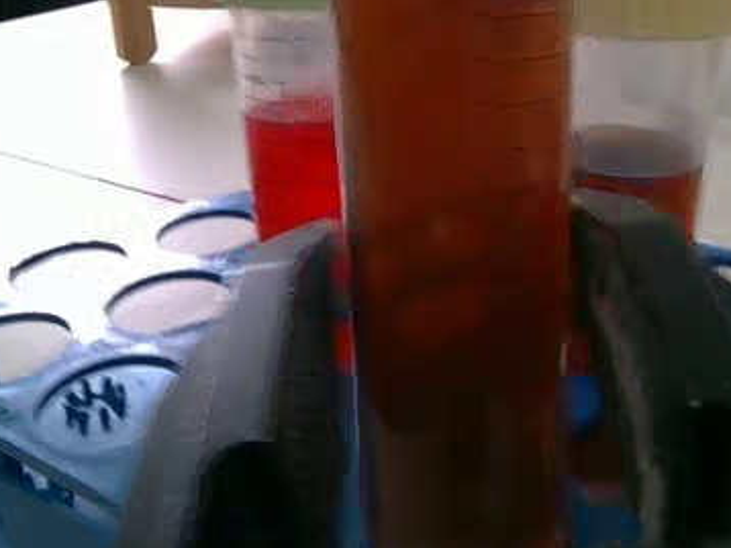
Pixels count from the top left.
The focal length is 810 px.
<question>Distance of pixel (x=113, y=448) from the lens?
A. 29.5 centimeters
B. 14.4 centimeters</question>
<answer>B</answer>
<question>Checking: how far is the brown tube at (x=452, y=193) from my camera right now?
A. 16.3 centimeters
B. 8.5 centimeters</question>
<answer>B</answer>
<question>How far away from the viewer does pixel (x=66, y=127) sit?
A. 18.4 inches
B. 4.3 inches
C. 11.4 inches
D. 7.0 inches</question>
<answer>A</answer>
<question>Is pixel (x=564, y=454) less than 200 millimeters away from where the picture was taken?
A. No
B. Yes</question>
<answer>B</answer>
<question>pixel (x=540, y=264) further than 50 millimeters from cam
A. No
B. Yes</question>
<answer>B</answer>
